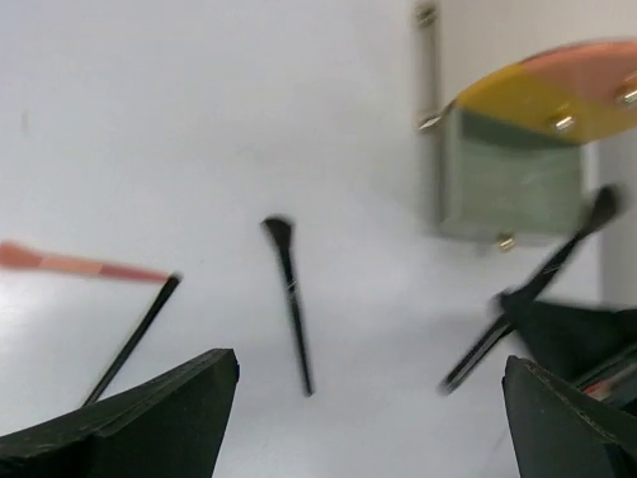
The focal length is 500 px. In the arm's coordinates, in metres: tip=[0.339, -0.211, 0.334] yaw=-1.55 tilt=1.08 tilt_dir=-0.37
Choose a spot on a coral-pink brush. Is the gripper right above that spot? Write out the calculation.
Coral-pink brush: at (10, 254)
Going straight down, the gripper lands at: (156, 349)
Offset right in the image: about -0.102 m
Offset up in the image: about 0.069 m
Image right, in the arm's axes = (cos(yaw), sin(yaw)) = (cos(-1.55), sin(-1.55)) = (0.021, -1.000)
Image up, in the arm's axes = (-sin(yaw), cos(yaw)) = (1.000, 0.021)
Move = offset right * image right + offset up * image up = -0.102 * (0.021, -1.000) + 0.069 * (1.000, 0.021) = (0.067, 0.103) m
New position = tip + move = (0.339, -0.211) + (0.067, 0.103) = (0.406, -0.108) m
Length of the move = sqrt(0.067^2 + 0.103^2) = 0.123 m
Lined up (within 0.02 m)? 0.123 >= 0.02, so no
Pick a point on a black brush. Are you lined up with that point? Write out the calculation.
Black brush: at (278, 227)
Going straight down, the gripper lands at: (156, 349)
Offset right in the image: about 0.100 m
Offset up in the image: about 0.115 m
Image right, in the arm's axes = (cos(yaw), sin(yaw)) = (cos(-1.55), sin(-1.55)) = (0.021, -1.000)
Image up, in the arm's axes = (-sin(yaw), cos(yaw)) = (1.000, 0.021)
Move = offset right * image right + offset up * image up = 0.100 * (0.021, -1.000) + 0.115 * (1.000, 0.021) = (0.117, -0.098) m
New position = tip + move = (0.339, -0.211) + (0.117, -0.098) = (0.456, -0.309) m
Length of the move = sqrt(0.117^2 + (-0.098)^2) = 0.153 m
Lined up (within 0.02 m)? 0.153 >= 0.02, so no
